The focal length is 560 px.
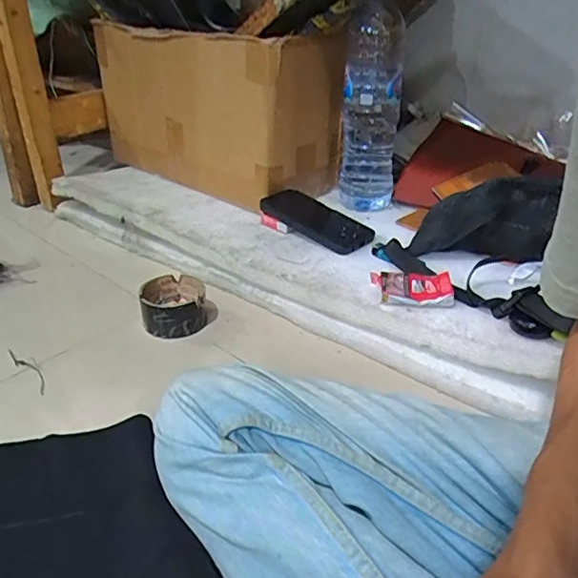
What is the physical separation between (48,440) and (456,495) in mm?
385

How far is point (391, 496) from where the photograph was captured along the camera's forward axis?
38.5 cm

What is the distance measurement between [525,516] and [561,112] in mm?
796

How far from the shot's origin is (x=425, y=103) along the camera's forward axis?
1.028 meters

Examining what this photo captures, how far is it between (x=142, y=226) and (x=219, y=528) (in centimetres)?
53.9

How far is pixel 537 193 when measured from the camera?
0.704m

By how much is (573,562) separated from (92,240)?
2.662 feet

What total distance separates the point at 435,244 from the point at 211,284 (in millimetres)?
316

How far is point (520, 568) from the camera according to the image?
0.272 meters

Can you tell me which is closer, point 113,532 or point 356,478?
point 356,478

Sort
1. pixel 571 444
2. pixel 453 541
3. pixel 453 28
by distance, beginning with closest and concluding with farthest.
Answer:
pixel 571 444, pixel 453 541, pixel 453 28

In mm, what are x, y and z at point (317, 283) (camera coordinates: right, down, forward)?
(35, -7, 694)

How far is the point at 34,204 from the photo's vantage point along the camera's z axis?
41.11 inches

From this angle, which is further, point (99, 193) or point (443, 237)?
point (99, 193)

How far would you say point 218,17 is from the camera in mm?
874

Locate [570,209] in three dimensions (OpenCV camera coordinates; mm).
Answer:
(172, -49, 340)

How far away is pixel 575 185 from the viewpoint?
33.2 cm

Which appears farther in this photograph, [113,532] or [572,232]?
[113,532]

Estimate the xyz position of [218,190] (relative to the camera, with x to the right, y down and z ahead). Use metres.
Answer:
(-0.109, -0.154, 0.870)

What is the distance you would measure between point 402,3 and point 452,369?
577mm

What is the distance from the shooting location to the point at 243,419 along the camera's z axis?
41.0cm

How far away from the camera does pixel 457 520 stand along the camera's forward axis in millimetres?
372

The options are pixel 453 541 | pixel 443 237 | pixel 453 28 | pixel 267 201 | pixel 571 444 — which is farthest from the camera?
pixel 453 28
